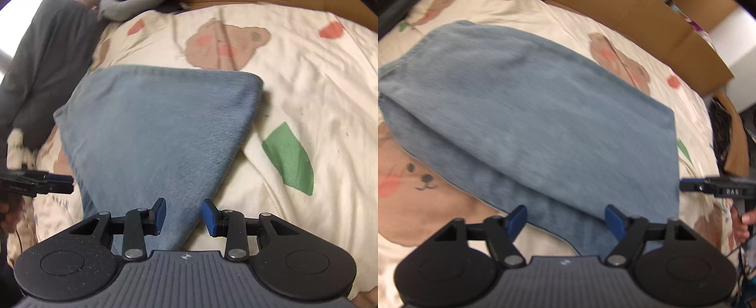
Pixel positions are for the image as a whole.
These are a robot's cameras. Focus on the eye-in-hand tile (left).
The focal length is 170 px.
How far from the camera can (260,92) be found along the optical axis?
0.18 meters

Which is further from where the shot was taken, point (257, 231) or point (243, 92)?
point (243, 92)

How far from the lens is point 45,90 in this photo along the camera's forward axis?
1.743ft

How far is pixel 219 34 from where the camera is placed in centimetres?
29.0

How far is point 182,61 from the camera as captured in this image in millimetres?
306

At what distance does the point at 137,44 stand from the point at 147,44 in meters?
0.05

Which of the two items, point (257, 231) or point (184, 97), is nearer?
point (257, 231)

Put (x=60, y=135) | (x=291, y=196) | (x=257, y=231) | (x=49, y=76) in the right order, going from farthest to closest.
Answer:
(x=49, y=76), (x=60, y=135), (x=291, y=196), (x=257, y=231)

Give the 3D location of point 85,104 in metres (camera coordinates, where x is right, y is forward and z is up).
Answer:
(-0.260, 0.378, 0.145)

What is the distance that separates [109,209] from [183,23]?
494mm

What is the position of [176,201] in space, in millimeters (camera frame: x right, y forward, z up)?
(-10, 186, -44)

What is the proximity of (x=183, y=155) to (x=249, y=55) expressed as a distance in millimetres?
197

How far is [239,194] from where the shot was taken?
6.29 inches

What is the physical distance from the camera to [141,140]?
9.70 inches

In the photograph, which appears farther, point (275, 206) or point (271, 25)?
point (271, 25)

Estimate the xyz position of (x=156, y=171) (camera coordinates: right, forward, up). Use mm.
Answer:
(-36, 212, -14)

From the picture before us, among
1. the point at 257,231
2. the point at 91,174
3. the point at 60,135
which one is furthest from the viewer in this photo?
the point at 60,135

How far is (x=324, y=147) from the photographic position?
0.14 m

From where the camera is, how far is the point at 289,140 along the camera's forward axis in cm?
16.1

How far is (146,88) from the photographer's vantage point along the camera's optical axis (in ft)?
0.96

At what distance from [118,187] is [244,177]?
0.17m

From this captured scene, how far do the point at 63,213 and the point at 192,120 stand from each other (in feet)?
1.25

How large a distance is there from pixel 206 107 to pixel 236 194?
0.11 m
